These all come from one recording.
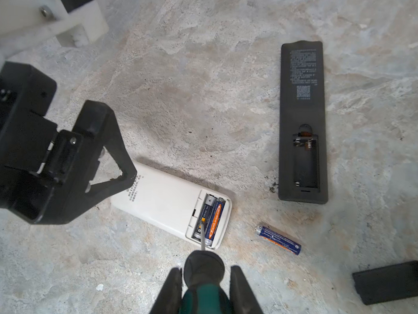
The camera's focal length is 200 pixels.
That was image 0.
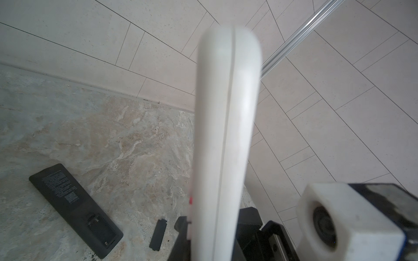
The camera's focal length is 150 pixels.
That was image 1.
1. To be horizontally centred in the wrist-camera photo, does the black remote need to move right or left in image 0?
left
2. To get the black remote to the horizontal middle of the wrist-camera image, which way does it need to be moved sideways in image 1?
right
